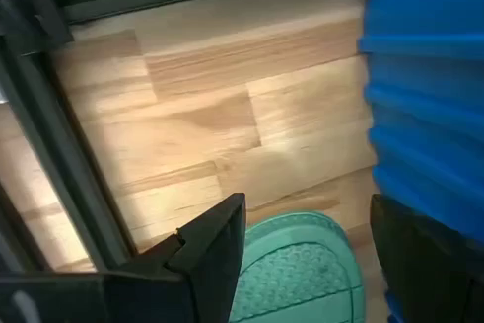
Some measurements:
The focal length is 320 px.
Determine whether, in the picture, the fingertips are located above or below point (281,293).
above
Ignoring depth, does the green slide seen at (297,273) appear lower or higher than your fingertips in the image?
lower
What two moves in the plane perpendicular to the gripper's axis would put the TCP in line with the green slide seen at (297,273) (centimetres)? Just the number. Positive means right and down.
[-0.1, 6.1]
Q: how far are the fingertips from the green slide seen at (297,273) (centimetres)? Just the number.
7.2
